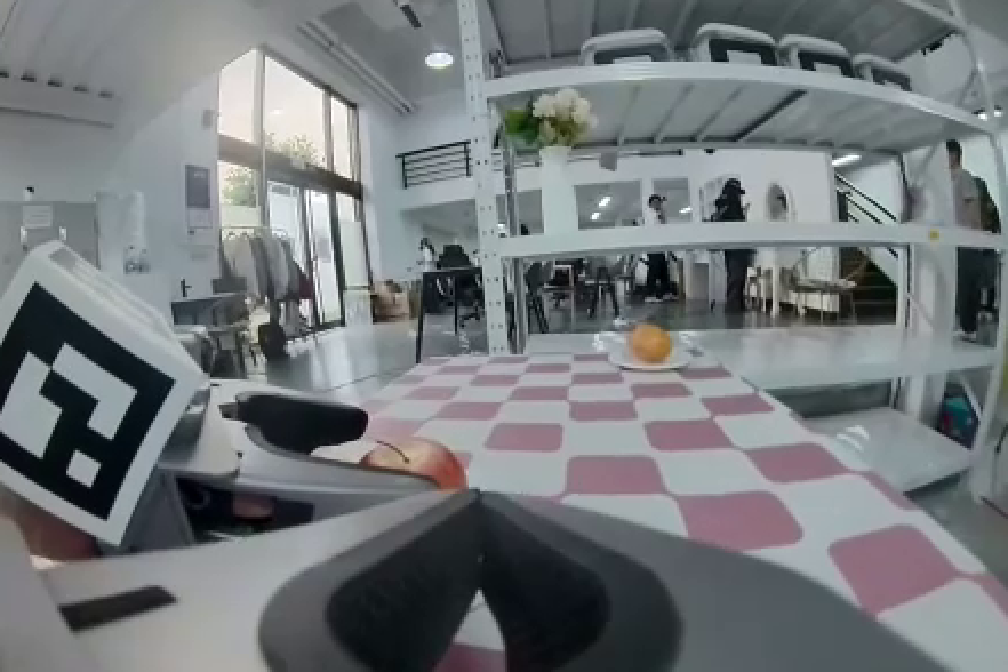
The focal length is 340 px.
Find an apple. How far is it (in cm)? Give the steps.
Location: (421, 458)
Edges: (375, 447), (465, 472)
Size in pixels = sqrt((465 - 375)^2 + (472 - 447)^2) = 93 px
True size ≈ 6.1 cm
Distance from the camera = focal length * true size / size in pixels = 340 * 6.1 / 93 = 22.3 cm
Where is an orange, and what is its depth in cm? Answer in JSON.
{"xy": [650, 344], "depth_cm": 57.7}
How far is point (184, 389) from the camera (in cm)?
8.4
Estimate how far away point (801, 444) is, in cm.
26.1
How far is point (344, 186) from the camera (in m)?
5.370
